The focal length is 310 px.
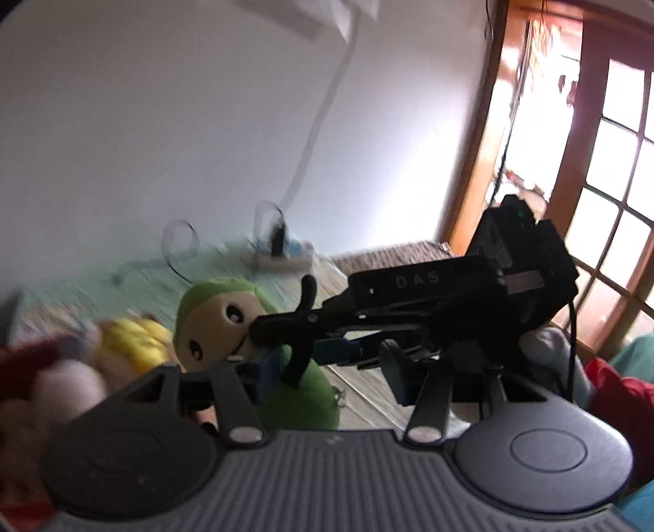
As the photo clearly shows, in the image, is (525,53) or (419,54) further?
(525,53)

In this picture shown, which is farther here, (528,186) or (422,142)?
(528,186)

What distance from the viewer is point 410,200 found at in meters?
1.20

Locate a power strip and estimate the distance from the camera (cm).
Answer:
(282, 260), 69.4 cm

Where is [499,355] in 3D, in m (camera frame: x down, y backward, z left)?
(0.052, -0.160, -0.101)

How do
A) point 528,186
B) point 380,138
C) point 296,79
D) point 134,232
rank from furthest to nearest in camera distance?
point 528,186 → point 380,138 → point 296,79 → point 134,232

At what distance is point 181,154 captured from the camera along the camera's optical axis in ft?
1.90

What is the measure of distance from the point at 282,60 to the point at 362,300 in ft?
2.32

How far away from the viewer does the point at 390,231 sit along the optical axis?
3.983ft

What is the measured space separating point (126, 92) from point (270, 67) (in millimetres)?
343

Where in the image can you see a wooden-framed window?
[604, 172]

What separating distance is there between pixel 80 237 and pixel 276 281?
48.1 centimetres

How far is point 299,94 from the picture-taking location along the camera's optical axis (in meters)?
0.69

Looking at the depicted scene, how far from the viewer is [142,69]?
0.42m

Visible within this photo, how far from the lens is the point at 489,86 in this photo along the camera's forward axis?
111.7cm

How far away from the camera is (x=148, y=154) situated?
0.53 m

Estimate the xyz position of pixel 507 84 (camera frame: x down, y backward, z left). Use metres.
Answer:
(-0.936, -1.127, -0.877)

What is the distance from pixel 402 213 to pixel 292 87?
70.7 cm

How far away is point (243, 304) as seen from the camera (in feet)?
0.66
